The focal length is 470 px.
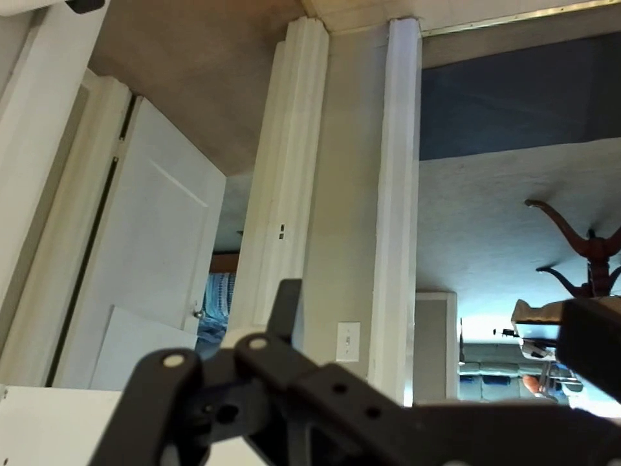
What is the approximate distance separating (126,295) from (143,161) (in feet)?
2.132

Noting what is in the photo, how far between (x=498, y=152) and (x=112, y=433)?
8.665ft

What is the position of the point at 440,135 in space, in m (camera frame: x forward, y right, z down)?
(2.413, 0.675, -0.504)

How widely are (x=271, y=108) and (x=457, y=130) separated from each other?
106.6cm

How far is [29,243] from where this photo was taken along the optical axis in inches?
81.24

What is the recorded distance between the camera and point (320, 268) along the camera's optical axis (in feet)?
4.867

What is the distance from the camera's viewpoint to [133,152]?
7.590 ft

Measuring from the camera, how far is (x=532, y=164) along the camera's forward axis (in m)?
2.530

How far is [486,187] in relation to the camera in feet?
9.283

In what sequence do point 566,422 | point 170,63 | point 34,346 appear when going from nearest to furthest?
point 566,422
point 34,346
point 170,63

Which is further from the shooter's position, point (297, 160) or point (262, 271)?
point (297, 160)

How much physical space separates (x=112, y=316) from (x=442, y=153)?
1.830m

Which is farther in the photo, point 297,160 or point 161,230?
point 161,230

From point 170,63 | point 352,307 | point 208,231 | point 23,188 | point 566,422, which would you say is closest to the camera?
point 566,422

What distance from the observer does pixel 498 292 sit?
4.649m

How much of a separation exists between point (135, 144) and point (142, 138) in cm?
6.3

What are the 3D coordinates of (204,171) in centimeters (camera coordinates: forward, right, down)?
(278.9, -60.9, -35.3)

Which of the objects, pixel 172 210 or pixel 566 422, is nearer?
pixel 566 422

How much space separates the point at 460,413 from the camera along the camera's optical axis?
9.1 centimetres

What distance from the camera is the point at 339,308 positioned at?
1408mm

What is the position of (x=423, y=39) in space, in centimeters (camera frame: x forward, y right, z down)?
(184.9, 44.6, -76.4)

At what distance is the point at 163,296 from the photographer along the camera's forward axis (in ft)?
8.025

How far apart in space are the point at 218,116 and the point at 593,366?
246.3 cm
